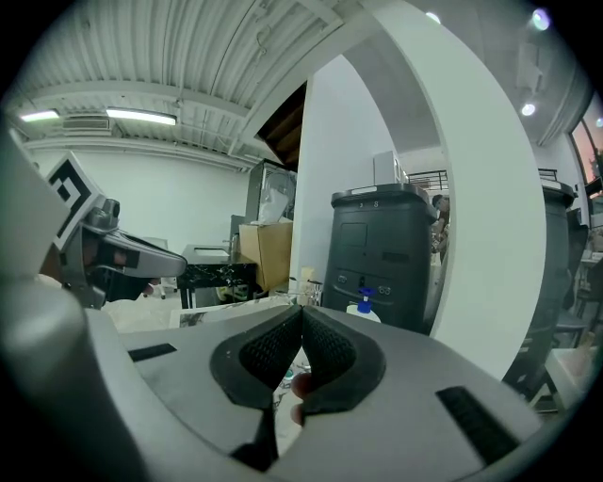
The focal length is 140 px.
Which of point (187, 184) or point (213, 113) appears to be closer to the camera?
point (213, 113)

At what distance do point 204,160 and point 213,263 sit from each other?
3055mm

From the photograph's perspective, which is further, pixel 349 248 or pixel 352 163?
pixel 352 163

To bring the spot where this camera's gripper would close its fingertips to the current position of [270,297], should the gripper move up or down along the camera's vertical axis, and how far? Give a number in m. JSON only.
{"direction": "down", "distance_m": 0.203}

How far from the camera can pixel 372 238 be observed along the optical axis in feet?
2.119

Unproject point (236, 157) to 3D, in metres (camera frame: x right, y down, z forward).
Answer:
(-1.423, -1.723, 2.799)

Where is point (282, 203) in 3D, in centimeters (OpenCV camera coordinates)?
(-25.0, -41.4, 185.0)

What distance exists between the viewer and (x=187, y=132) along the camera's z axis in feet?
6.757

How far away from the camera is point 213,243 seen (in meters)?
2.999

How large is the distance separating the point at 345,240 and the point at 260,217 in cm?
119.5

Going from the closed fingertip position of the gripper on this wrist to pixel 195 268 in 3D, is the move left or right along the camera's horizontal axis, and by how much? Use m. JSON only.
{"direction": "left", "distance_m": 0.606}

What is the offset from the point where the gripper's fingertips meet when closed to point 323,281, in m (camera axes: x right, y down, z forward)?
(0.188, 0.325, 1.010)

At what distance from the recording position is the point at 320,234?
105.5cm

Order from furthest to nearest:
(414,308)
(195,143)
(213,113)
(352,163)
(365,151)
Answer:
(195,143)
(213,113)
(365,151)
(352,163)
(414,308)

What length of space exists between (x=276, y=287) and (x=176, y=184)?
127.42 inches

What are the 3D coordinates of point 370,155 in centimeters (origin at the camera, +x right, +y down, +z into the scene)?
(90.4, -103.4, 161.7)

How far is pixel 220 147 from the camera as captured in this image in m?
2.740

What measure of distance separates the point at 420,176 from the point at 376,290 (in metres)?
6.235

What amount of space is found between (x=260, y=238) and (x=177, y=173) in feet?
10.326

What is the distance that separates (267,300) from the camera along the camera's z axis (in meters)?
0.529

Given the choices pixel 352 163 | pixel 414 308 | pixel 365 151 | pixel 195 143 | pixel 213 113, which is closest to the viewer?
pixel 414 308

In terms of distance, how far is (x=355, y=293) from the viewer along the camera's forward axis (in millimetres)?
684

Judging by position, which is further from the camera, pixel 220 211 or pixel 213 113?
pixel 220 211

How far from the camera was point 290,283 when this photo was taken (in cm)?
99.1

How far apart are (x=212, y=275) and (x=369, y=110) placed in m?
2.899

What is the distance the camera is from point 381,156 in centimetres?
158.3

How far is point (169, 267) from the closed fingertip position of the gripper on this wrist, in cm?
14.0
